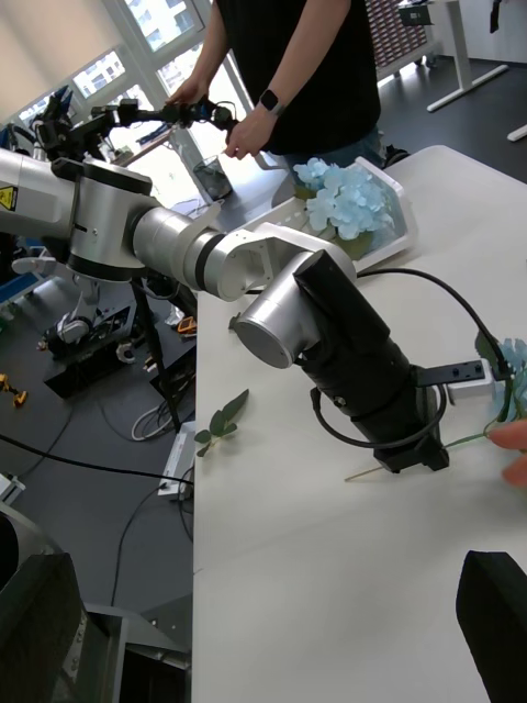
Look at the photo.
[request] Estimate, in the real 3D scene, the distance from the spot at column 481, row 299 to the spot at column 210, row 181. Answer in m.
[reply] About 4.024 m apart.
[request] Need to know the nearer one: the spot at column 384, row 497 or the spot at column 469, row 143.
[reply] The spot at column 384, row 497.
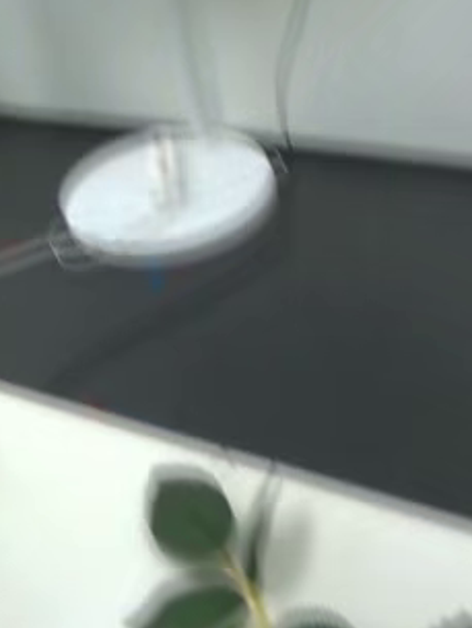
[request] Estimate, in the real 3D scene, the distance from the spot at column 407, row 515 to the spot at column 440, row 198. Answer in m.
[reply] About 1.644 m apart.
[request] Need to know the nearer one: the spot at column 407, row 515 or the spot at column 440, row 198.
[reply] The spot at column 407, row 515.
